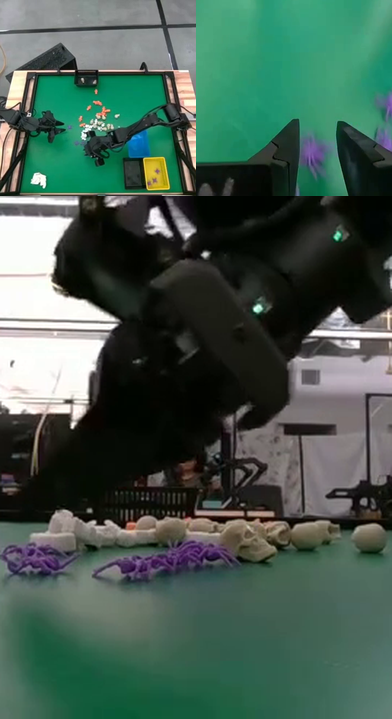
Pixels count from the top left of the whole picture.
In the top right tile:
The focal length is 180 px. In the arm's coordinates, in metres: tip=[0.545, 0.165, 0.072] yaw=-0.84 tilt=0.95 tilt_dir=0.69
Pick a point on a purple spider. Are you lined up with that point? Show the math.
Purple spider: at (312, 152)
Where the gripper would land if lowered vertically: (310, 149)
Gap right in the image ≈ 0.002 m
Gap up in the image ≈ -0.003 m
Image right, in the arm's axes = (cos(yaw), sin(yaw)) = (cos(-0.84), sin(-0.84)) = (0.667, -0.745)
Image up, in the arm's axes = (-sin(yaw), cos(yaw)) = (0.745, 0.667)
Move = gap right × image right + gap up × image up = 0.002 × (0.667, -0.745) + (-0.003) × (0.745, 0.667) = (-0.001, -0.003) m
Goal = tip + move = (0.545, 0.165) + (-0.001, -0.003) = (0.544, 0.162) m
Distance to move = √((-0.001)² + (-0.003)²) = 0.003 m
Lined up (within 0.02 m)? 0.003 < 0.02, so yes
